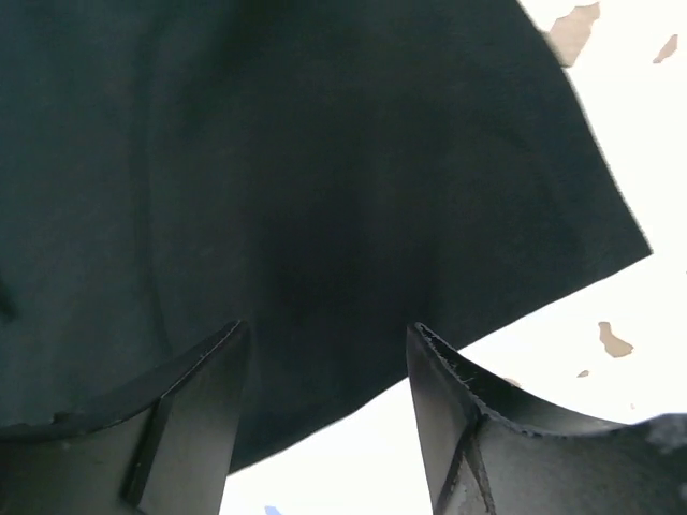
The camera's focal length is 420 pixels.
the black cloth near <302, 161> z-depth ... 143 millimeters.
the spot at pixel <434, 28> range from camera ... 126 millimeters.
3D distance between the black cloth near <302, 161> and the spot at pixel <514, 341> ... 104 millimeters.
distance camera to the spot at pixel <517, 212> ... 142 millimeters.
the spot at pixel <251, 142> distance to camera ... 142 millimeters.
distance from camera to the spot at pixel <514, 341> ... 161 millimeters.
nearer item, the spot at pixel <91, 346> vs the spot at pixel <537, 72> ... The spot at pixel <537, 72>.
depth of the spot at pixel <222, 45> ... 132 millimeters.
